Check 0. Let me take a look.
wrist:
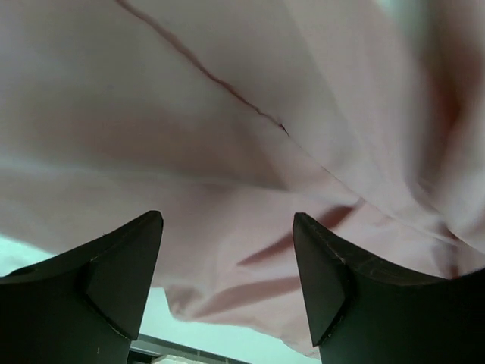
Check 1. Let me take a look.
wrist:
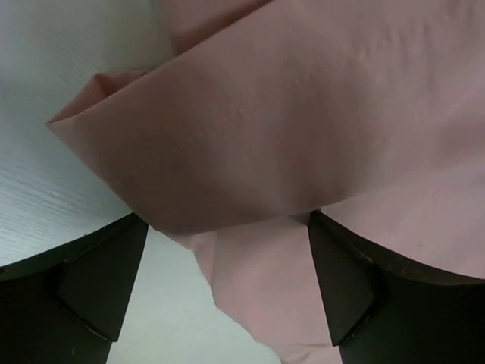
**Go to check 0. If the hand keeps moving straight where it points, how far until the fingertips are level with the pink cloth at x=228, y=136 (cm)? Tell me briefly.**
About 2.7 cm.

